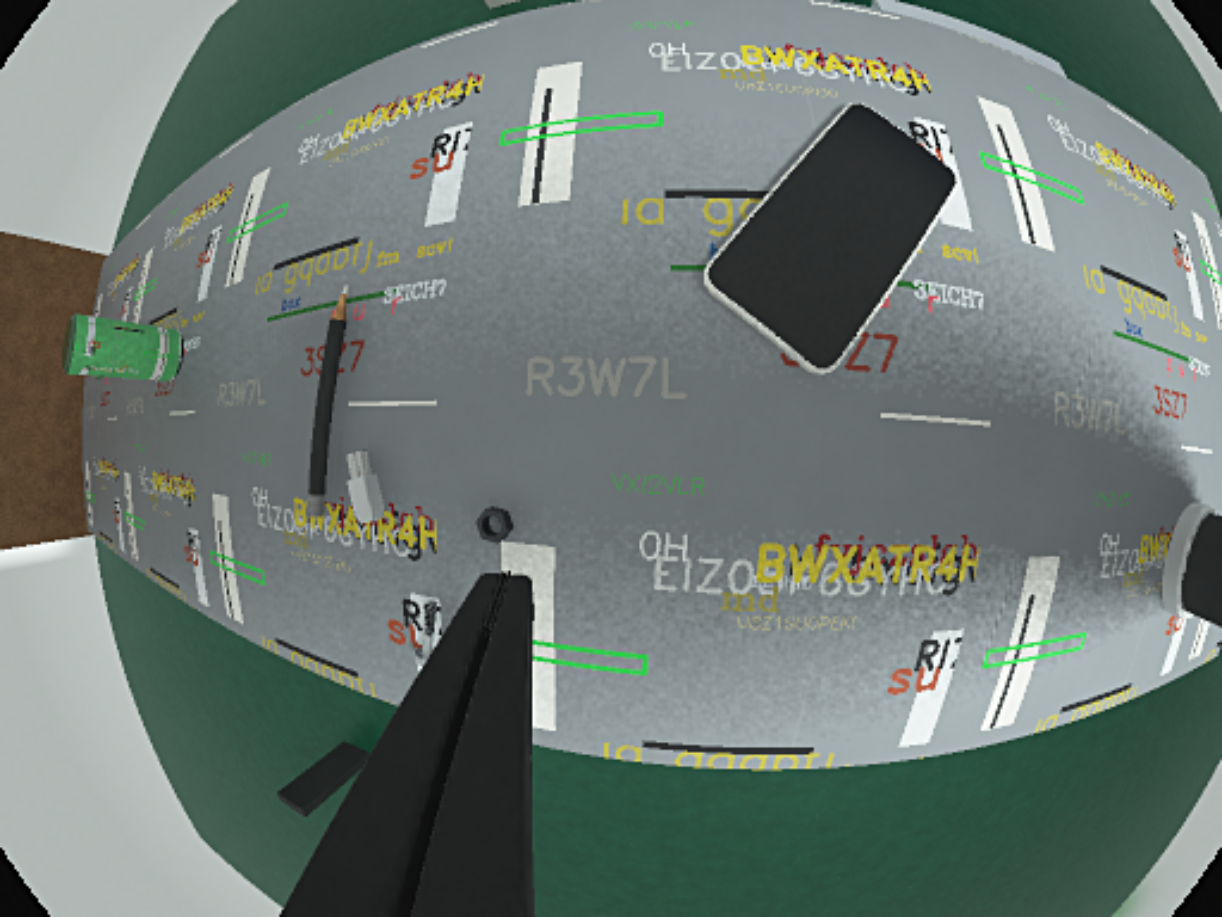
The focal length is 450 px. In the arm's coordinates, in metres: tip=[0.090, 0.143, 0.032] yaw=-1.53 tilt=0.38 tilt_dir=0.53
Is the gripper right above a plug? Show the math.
Plug: at (363, 488)
Spot straight below the gripper: (605, 513)
Offset right in the image ≈ -0.138 m
Offset up in the image ≈ 0.008 m
Image right, in the arm's axes = (cos(yaw), sin(yaw)) = (cos(-1.53), sin(-1.53)) = (0.041, -0.999)
Image up, in the arm's axes = (-sin(yaw), cos(yaw)) = (0.999, 0.041)
Move = offset right × image right + offset up × image up = -0.138 × (0.041, -0.999) + 0.008 × (0.999, 0.041) = (0.002, 0.138) m
New position = tip + move = (0.090, 0.143) + (0.002, 0.138) = (0.092, 0.281) m
Distance to move = √(0.002² + 0.138²) = 0.138 m
Lined up (within 0.02 m)? 0.138 ≥ 0.02, so no
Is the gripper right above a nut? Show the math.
Nut: at (485, 524)
Spot straight below the gripper: (605, 513)
Offset right in the image ≈ -0.062 m
Offset up in the image ≈ -0.008 m
Image right, in the arm's axes = (cos(yaw), sin(yaw)) = (cos(-1.53), sin(-1.53)) = (0.041, -0.999)
Image up, in the arm's axes = (-sin(yaw), cos(yaw)) = (0.999, 0.041)
Move = offset right × image right + offset up × image up = -0.062 × (0.041, -0.999) + (-0.008) × (0.999, 0.041) = (-0.011, 0.062) m
New position = tip + move = (0.090, 0.143) + (-0.011, 0.062) = (0.079, 0.205) m
Distance to move = √((-0.011)² + 0.062²) = 0.063 m
Lined up (within 0.02 m)? 0.063 ≥ 0.02, so no
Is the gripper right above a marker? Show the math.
Marker: at (325, 409)
Spot straight below the gripper: (605, 513)
Offset right in the image ≈ -0.176 m
Offset up in the image ≈ 0.054 m
Image right, in the arm's axes = (cos(yaw), sin(yaw)) = (cos(-1.53), sin(-1.53)) = (0.041, -0.999)
Image up, in the arm's axes = (-sin(yaw), cos(yaw)) = (0.999, 0.041)
Move = offset right × image right + offset up × image up = -0.176 × (0.041, -0.999) + 0.054 × (0.999, 0.041) = (0.047, 0.178) m
New position = tip + move = (0.090, 0.143) + (0.047, 0.178) = (0.137, 0.321) m
Distance to move = √(0.047² + 0.178²) = 0.184 m
Lined up (within 0.02 m)? 0.184 ≥ 0.02, so no
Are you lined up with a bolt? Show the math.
Bolt: at (430, 634)
Spot straight below the gripper: (605, 513)
Offset right in the image ≈ -0.101 m
Offset up in the image ≈ -0.076 m
Image right, in the arm's axes = (cos(yaw), sin(yaw)) = (cos(-1.53), sin(-1.53)) = (0.041, -0.999)
Image up, in the arm's axes = (-sin(yaw), cos(yaw)) = (0.999, 0.041)
Move = offset right × image right + offset up × image up = -0.101 × (0.041, -0.999) + (-0.076) × (0.999, 0.041) = (-0.080, 0.098) m
New position = tip + move = (0.090, 0.143) + (-0.080, 0.098) = (0.010, 0.241) m
Distance to move = √((-0.080)² + 0.098²) = 0.127 m
Lined up (within 0.02 m)? 0.127 ≥ 0.02, so no
